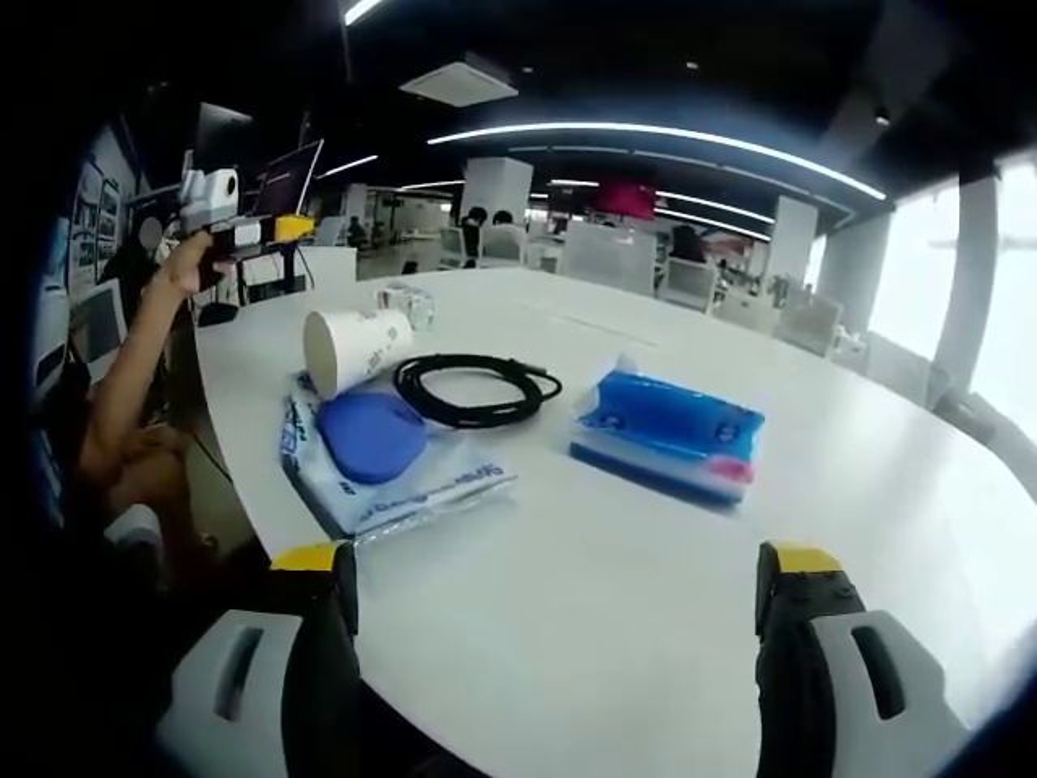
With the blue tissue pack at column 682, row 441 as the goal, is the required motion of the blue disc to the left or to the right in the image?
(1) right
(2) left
(1)
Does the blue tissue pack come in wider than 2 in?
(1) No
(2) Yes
(2)
